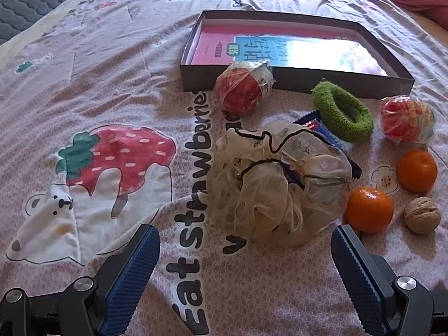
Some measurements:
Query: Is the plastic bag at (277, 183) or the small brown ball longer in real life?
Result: The plastic bag.
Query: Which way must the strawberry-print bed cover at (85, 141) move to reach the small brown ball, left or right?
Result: Right.
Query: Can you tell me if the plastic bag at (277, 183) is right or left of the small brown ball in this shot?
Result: Left.
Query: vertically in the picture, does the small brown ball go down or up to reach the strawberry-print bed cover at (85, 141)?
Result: Up.
